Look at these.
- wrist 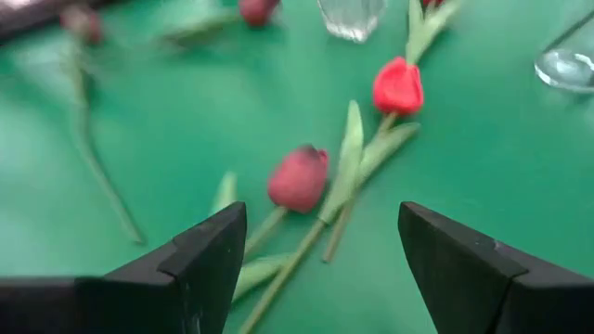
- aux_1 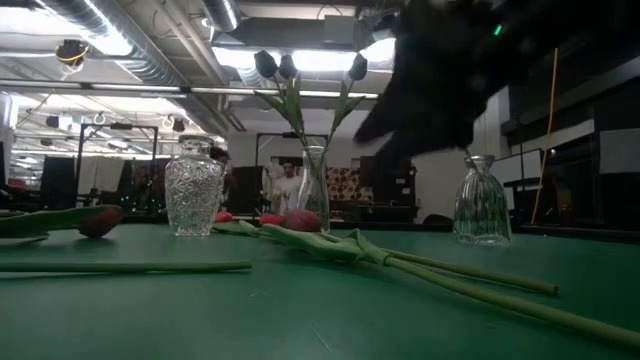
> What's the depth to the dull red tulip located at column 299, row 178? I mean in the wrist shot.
approximately 7.3in
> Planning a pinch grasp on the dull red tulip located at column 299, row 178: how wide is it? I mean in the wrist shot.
approximately 1.3in
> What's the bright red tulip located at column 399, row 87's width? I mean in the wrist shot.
approximately 1.5in
